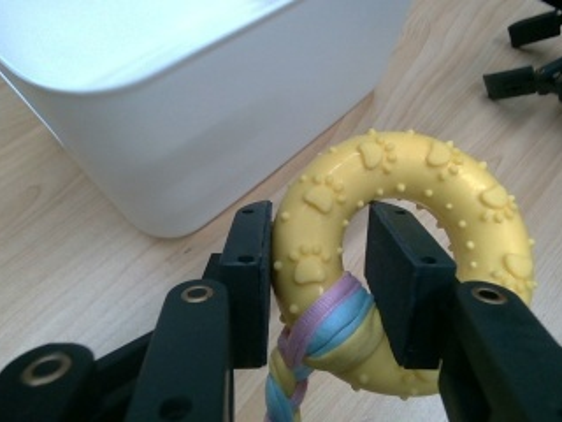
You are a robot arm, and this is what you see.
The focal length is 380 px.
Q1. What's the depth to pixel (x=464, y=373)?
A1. around 67 mm

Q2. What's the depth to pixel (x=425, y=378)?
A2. around 80 mm

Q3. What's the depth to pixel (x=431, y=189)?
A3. around 85 mm

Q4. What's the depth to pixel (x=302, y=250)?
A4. around 78 mm

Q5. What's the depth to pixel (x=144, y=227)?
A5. around 243 mm

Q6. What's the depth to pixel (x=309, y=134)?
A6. around 286 mm

